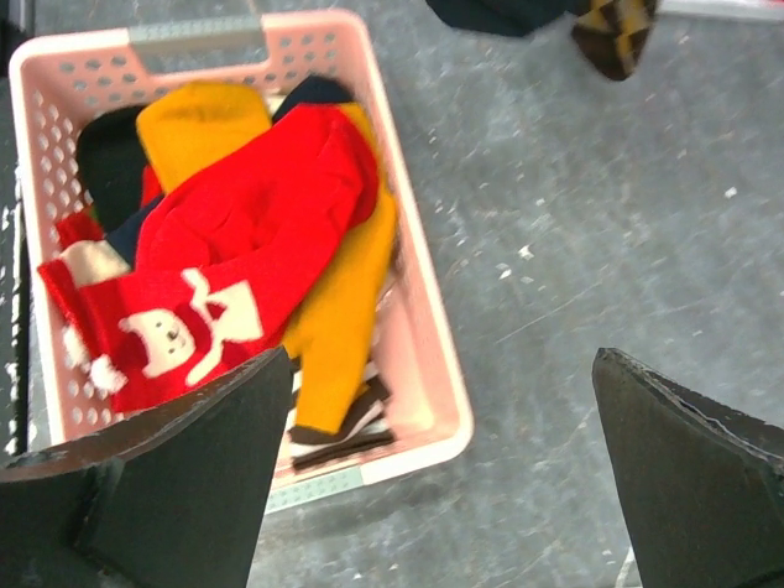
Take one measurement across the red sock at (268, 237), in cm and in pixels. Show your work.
Physical span ≈ 19.5 cm
Edge pixels: (90, 351), (375, 170)
Span in pixels = √((375 - 90)² + (351 - 170)²) = 338 px
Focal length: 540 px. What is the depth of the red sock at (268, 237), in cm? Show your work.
Distance from the camera = focal length × physical span / span in pixels = 540 × 19.5 / 338 = 31.2 cm
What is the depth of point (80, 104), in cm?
35.1
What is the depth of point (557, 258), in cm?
42.7
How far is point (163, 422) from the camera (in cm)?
9.2
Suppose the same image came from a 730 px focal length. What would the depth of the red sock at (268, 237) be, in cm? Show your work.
Distance from the camera = focal length × physical span / span in pixels = 730 × 19.5 / 338 = 42.1 cm
